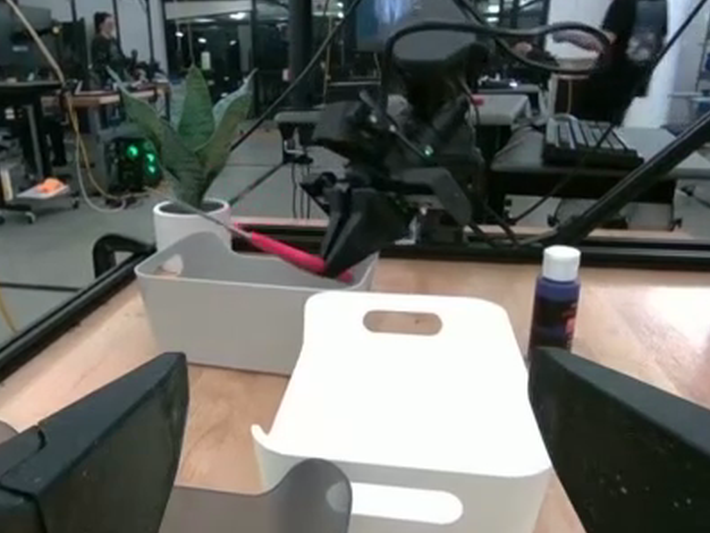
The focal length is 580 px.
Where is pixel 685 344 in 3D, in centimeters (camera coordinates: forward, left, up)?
(55.0, -29.6, -7.0)

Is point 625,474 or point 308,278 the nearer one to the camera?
point 625,474

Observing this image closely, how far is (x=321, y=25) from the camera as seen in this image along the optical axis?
1.118 meters

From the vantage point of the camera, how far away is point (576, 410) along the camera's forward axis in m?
0.094

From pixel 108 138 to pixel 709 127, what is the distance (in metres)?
4.687

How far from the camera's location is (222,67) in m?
4.697

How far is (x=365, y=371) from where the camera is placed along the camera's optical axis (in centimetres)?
34.1

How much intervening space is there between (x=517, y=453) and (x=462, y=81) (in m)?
0.308

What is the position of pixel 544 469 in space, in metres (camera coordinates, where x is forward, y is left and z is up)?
(0.250, -0.078, -0.085)

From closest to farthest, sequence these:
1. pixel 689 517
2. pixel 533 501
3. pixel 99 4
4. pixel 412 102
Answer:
pixel 689 517 → pixel 533 501 → pixel 412 102 → pixel 99 4

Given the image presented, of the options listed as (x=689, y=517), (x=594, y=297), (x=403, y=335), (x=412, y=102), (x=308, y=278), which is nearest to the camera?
(x=689, y=517)

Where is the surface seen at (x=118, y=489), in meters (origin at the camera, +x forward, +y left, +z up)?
(0.074, 0.031, -0.030)

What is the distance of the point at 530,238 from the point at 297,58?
24.89 inches

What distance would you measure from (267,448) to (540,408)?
0.560 ft

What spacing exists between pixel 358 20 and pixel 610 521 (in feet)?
3.625

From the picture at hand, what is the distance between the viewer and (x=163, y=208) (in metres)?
0.706

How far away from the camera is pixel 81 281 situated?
9.439 feet

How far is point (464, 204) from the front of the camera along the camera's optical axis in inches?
17.76

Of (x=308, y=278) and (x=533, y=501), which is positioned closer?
(x=533, y=501)

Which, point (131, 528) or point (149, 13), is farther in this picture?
point (149, 13)

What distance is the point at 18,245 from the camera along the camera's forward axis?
3445mm

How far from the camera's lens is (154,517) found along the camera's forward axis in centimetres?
8.7

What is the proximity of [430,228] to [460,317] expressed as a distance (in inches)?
14.83
